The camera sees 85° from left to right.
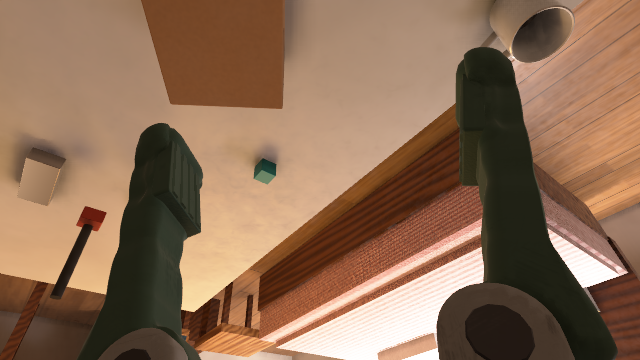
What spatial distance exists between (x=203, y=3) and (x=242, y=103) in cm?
11.5

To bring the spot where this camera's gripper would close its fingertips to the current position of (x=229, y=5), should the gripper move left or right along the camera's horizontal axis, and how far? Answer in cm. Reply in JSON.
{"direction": "left", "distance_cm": 8.3}

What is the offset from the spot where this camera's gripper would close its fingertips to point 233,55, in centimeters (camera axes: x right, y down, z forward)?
(-8.8, -10.7, 23.1)

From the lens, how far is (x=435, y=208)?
64.36 inches

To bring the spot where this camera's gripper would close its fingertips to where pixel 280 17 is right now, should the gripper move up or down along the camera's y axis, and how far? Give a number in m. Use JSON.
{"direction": "up", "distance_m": 0.134}

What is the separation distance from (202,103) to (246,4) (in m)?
0.13

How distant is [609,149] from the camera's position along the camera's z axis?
6.280ft

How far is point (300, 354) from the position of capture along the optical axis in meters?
4.51

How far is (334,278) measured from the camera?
2033 mm

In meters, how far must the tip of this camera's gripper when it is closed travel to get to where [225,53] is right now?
0.27

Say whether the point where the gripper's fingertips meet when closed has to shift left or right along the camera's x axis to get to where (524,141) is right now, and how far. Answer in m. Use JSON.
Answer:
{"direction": "right", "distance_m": 0.051}

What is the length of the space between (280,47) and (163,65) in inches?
4.94

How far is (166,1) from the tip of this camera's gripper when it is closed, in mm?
273

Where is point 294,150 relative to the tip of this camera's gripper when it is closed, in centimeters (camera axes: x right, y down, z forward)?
(-4.4, -3.0, 49.8)

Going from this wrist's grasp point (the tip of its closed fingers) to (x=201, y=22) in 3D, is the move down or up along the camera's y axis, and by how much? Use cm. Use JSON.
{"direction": "up", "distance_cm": 12.9}

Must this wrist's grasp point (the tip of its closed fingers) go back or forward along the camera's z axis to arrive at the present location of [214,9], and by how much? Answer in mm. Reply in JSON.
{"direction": "forward", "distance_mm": 195}

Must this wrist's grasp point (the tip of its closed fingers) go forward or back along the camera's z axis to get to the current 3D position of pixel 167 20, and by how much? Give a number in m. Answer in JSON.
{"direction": "forward", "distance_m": 0.201}

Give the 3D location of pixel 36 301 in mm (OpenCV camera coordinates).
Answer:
(-1846, 791, 2287)

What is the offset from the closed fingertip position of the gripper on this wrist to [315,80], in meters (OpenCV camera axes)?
(-0.005, -0.126, 0.391)

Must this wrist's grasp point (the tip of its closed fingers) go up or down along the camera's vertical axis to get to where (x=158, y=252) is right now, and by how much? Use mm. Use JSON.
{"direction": "down", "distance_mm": 42}
